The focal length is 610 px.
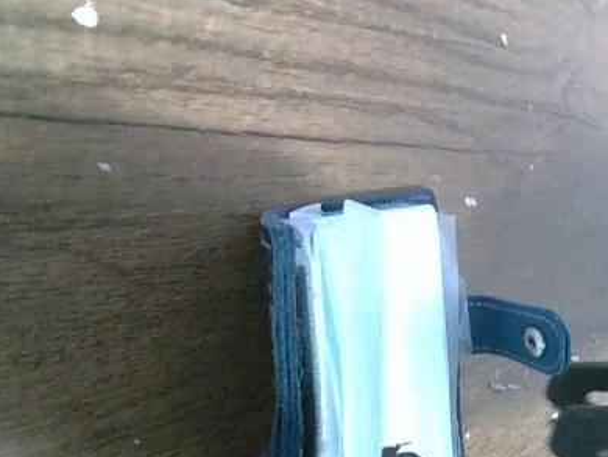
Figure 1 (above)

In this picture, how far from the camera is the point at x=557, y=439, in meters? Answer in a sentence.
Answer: I'd estimate 0.177 m.
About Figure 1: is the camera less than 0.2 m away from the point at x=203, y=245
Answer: Yes.
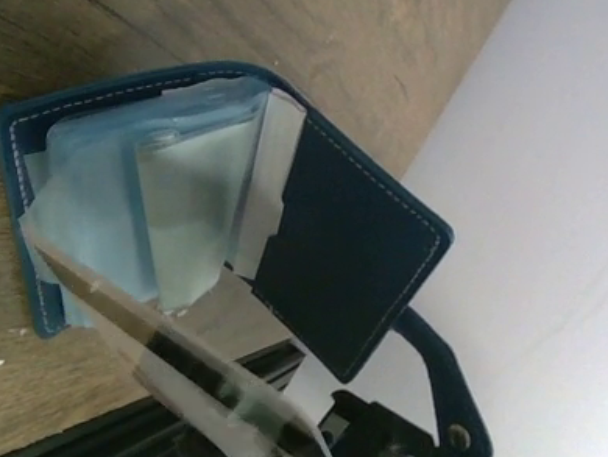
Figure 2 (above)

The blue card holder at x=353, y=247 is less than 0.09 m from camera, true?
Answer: No.
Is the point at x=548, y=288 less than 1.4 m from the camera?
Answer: Yes.
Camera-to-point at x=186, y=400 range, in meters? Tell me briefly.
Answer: 0.133 m from the camera.
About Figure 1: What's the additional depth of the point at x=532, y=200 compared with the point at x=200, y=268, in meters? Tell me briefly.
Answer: Around 0.136 m, I think.
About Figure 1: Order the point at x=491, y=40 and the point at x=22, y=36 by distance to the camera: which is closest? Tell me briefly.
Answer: The point at x=22, y=36, I think.
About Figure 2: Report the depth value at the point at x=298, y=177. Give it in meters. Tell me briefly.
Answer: Maybe 0.197 m.
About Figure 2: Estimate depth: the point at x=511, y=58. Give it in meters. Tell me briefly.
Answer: 0.689 m, roughly.
